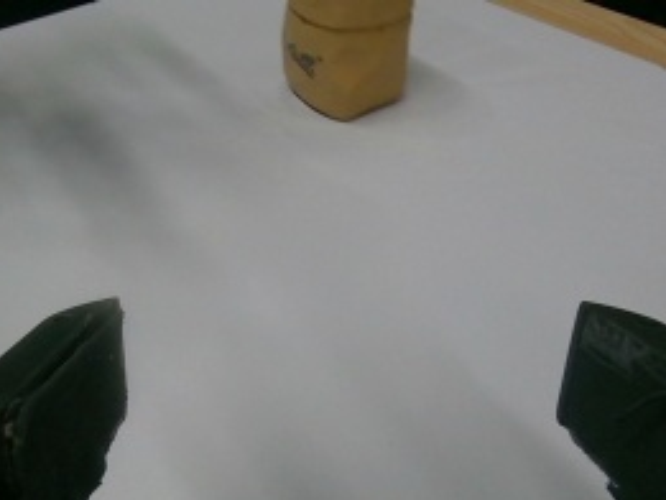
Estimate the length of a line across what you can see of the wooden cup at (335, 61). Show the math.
True size ~ 7.7 cm
Edge pixels: (284, 61), (407, 61)
Size in pixels = 407 - 284 = 123 px
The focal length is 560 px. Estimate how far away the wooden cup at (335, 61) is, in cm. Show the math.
Depth = focal length * true size / size in pixels = 560 * 7.7 / 123 = 35.1 cm
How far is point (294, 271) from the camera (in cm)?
26.9
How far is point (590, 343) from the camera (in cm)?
8.6
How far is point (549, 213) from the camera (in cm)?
28.2
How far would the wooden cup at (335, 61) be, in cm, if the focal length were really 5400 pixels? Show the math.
Depth = focal length * true size / size in pixels = 5400 * 7.7 / 123 = 338.0 cm
